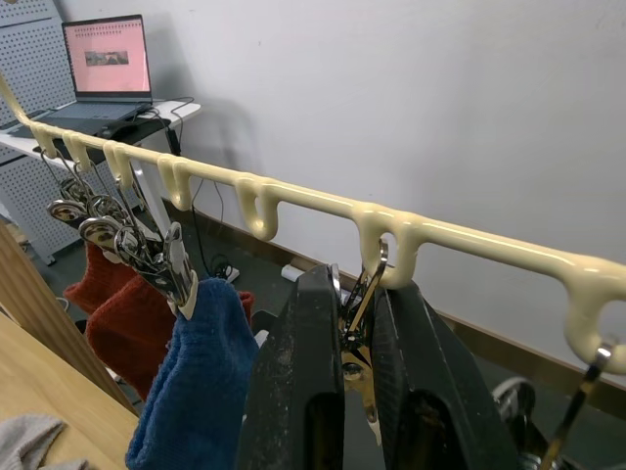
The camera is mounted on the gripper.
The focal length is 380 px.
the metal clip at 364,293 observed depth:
8.6 cm.
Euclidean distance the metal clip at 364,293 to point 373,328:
0.9 cm.
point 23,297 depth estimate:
43.2 cm.
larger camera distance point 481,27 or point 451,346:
Point 481,27.
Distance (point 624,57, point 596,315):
76.9 cm.
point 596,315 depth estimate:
7.2 cm.
